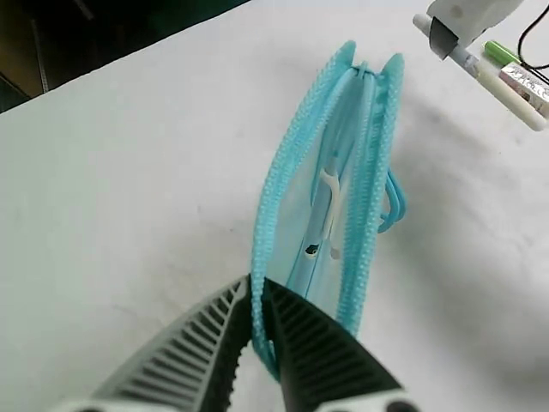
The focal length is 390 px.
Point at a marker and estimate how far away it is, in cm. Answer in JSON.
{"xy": [506, 56], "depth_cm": 31.3}
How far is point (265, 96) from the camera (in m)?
0.34
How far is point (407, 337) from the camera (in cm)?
26.3
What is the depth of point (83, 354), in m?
0.30
